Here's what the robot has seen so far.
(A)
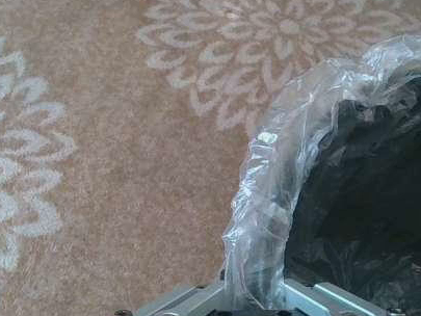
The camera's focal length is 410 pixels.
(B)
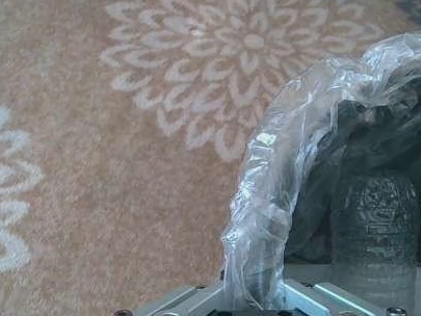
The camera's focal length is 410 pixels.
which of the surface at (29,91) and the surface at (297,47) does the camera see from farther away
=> the surface at (297,47)
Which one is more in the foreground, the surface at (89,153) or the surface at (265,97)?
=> the surface at (89,153)
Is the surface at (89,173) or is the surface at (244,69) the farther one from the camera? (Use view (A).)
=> the surface at (244,69)
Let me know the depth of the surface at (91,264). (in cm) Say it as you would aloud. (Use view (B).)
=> forty-five centimetres
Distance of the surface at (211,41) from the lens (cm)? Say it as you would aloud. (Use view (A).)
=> sixty-one centimetres
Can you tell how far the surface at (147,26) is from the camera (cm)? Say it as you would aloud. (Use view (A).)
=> sixty-two centimetres
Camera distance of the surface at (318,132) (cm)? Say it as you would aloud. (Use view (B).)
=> sixteen centimetres
